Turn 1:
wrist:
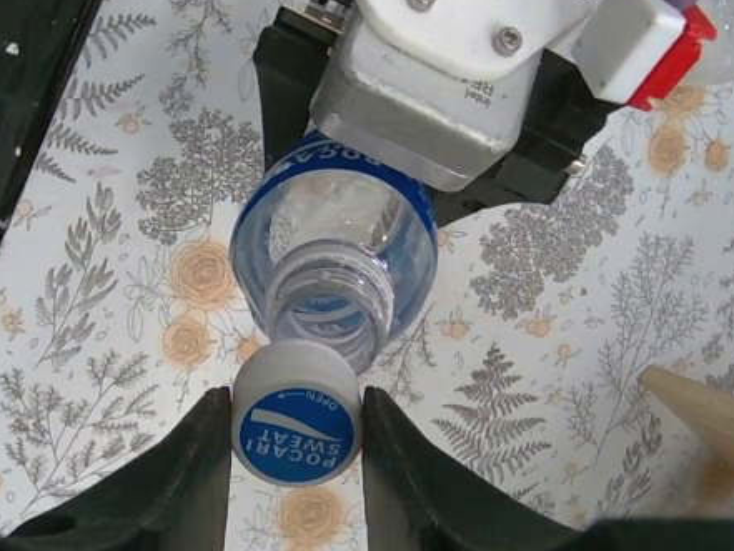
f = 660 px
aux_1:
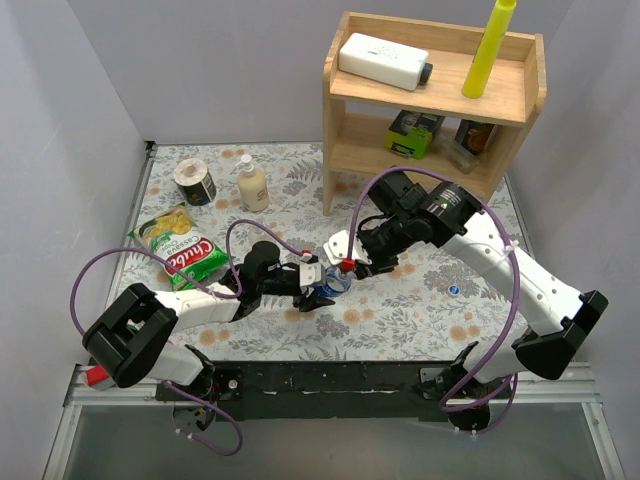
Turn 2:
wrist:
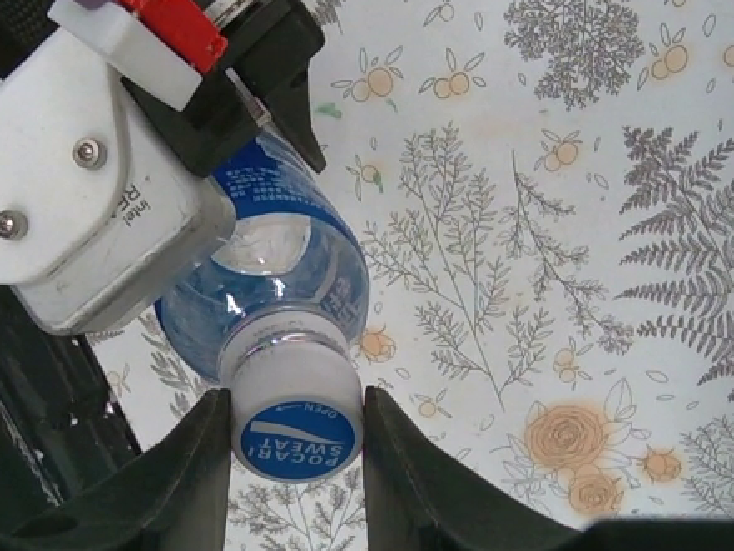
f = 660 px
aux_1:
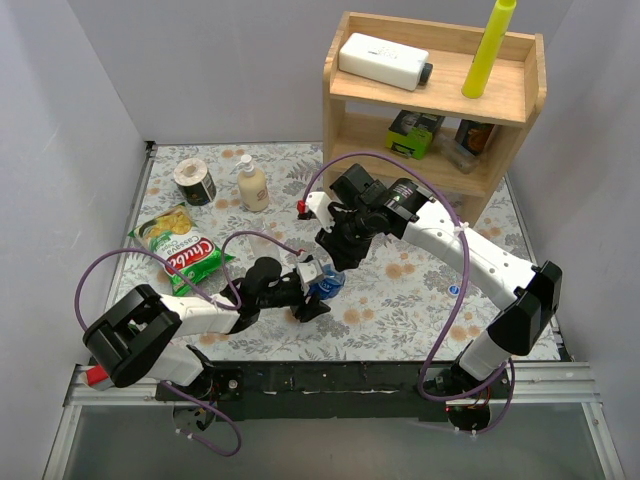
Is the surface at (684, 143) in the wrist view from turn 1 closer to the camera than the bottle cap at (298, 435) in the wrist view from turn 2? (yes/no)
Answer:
No.
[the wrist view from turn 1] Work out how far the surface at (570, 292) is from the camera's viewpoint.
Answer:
17.6in.
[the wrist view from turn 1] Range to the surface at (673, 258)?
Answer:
18.3in.
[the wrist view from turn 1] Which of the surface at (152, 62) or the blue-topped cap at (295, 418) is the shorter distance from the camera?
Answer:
The blue-topped cap at (295, 418).
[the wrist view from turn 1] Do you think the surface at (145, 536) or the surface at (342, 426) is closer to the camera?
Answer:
The surface at (145, 536).
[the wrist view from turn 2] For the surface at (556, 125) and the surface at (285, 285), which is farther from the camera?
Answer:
The surface at (556, 125).
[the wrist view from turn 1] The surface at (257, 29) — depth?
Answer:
14.4in.
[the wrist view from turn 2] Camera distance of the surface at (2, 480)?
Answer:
14.9in.
